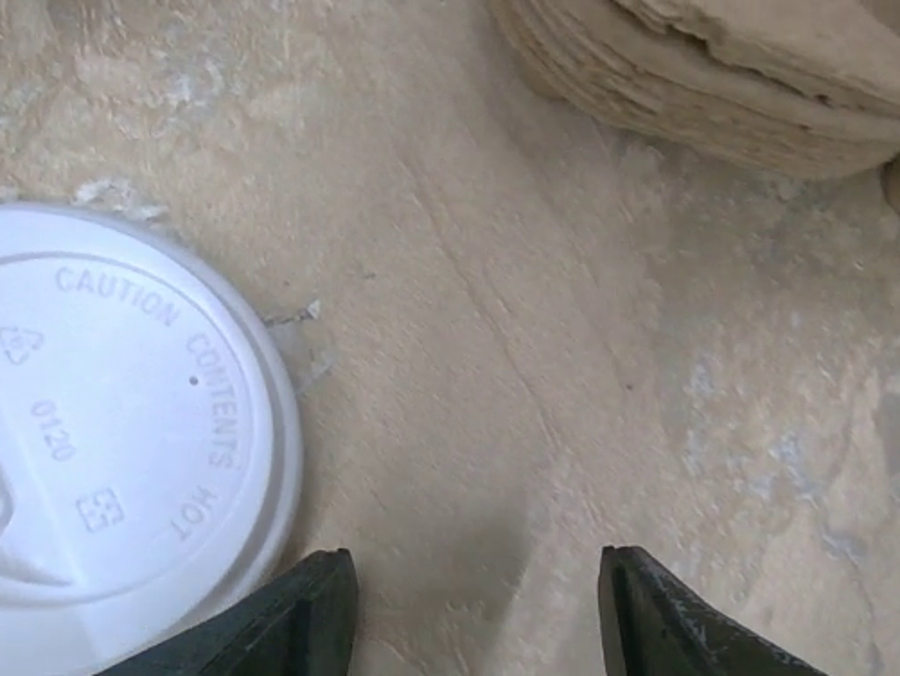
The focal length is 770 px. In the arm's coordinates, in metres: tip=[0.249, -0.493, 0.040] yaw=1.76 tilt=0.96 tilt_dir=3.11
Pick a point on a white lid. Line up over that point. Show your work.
White lid: at (24, 441)
Where the gripper would land: (452, 558)
Error right in the picture ~ -0.077 m
Error up in the picture ~ 0.021 m
Picture right, in the arm's axes = (cos(yaw), sin(yaw)) = (cos(1.76), sin(1.76)) = (-0.188, 0.982)
Picture up, in the arm's axes = (-sin(yaw), cos(yaw)) = (-0.982, -0.188)
Move = error right * picture right + error up * picture up = -0.077 * (-0.188, 0.982) + 0.021 * (-0.982, -0.188) = (-0.006, -0.080) m
New position = tip + move = (0.249, -0.493) + (-0.006, -0.080) = (0.243, -0.573) m
Length of the move = sqrt((-0.006)**2 + (-0.080)**2) = 0.080 m
Already lined up (within 0.02 m)? 0.080 >= 0.02, so no
